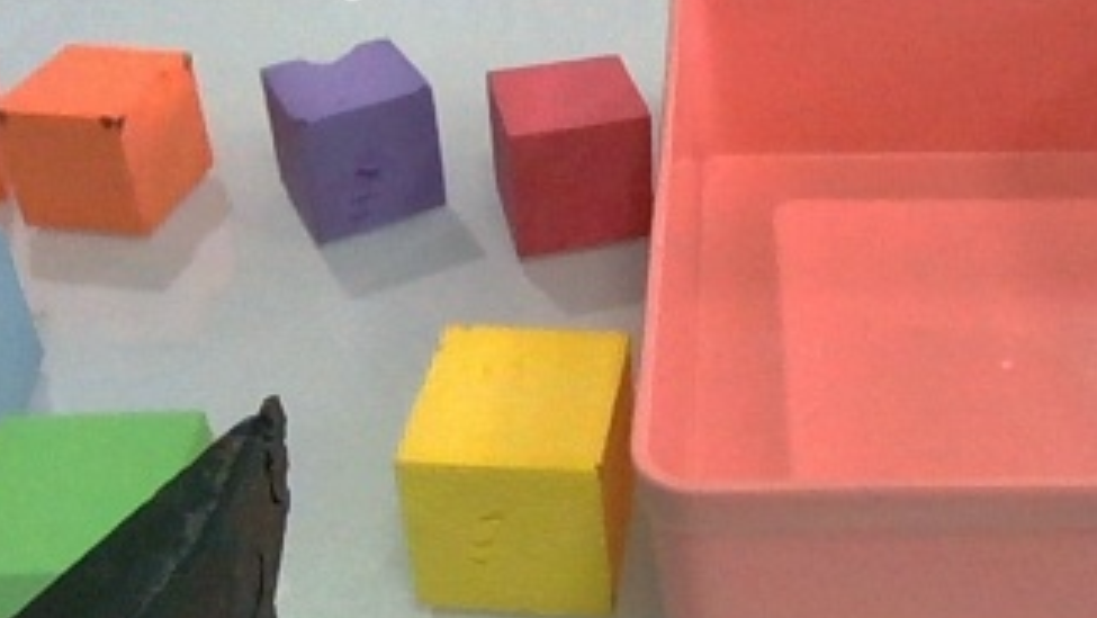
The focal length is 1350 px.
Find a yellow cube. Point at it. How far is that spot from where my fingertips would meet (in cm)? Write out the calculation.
Where the fingertips would meet: at (786, 433), depth ≈ 10.0 cm
Yellow cube: at (518, 464), depth ≈ 37.6 cm
Ahead = object depth - fingertip depth = 37.6 - 10.0 = 27.6 cm
Right of the fingertips ≈ -5.3 cm
Down from the fingertips ≈ 7.1 cm
Straight-line distance = √(ahead² + right² + down²) = √(27.6² + (-5.3)² + 7.1²) = 29.0 cm
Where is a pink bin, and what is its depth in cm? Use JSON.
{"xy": [1051, 589], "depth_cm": 32.8}
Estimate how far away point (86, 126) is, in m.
0.560
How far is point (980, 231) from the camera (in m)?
0.580
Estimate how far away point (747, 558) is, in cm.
32.3
